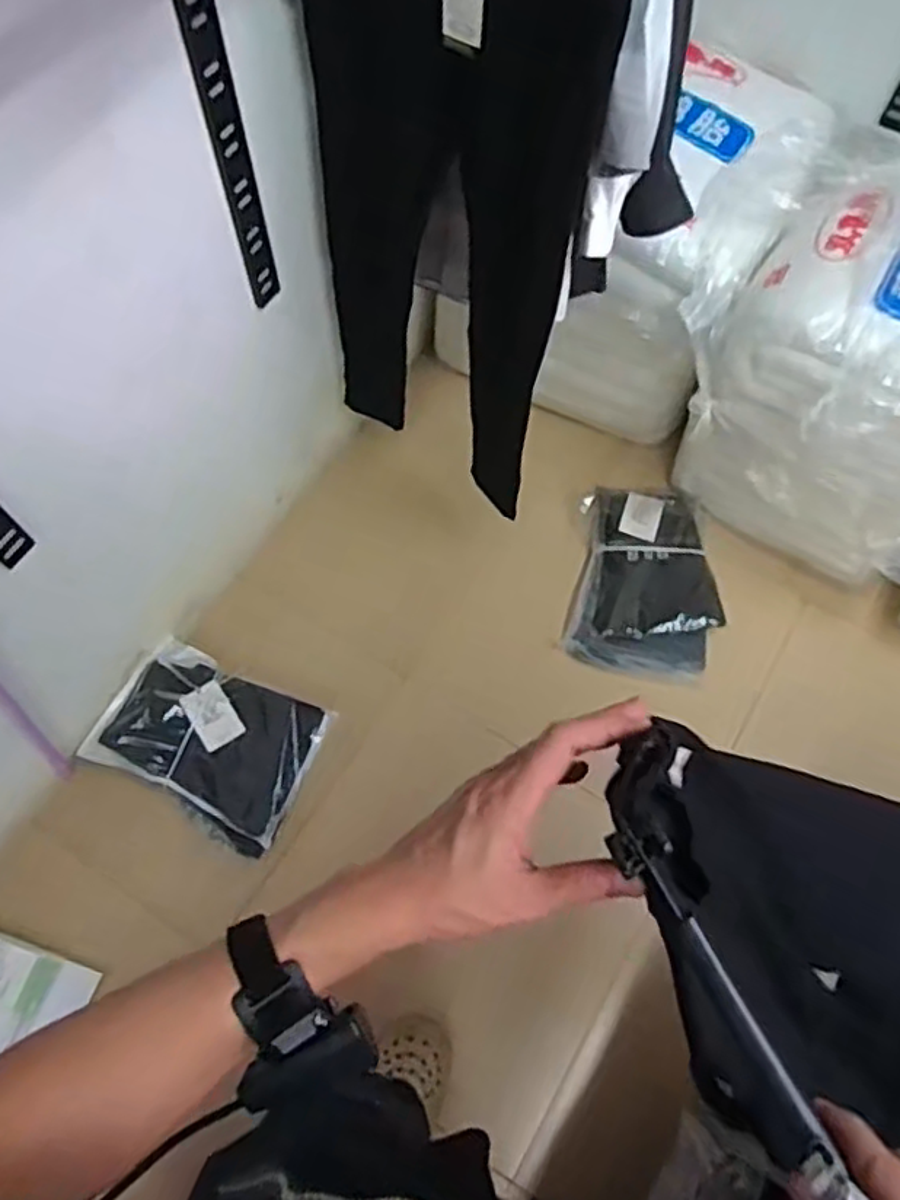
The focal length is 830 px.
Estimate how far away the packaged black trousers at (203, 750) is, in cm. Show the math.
Edge pixels: (122, 687), (297, 791)
True size ≈ 37.8 cm
Size in the image = √((297 − 122)² + (791 − 687)²) = 204 px
Depth = focal length × true size / size in the image = 830 × 37.8 / 204 = 153.8 cm
